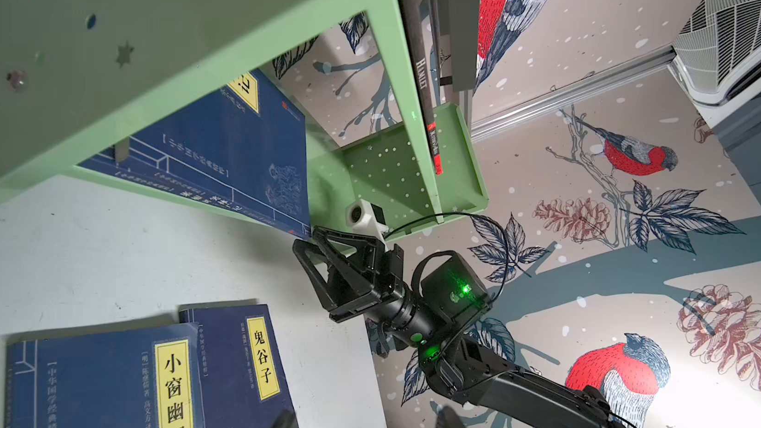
### Which side of the navy book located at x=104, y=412 is its far side from the gripper, left or right, as the camera sees it?
[A] right [B] left
B

### From the camera's view, which side of the gripper, left or right, is opposite the side the navy book is on?
[A] right [B] left
A

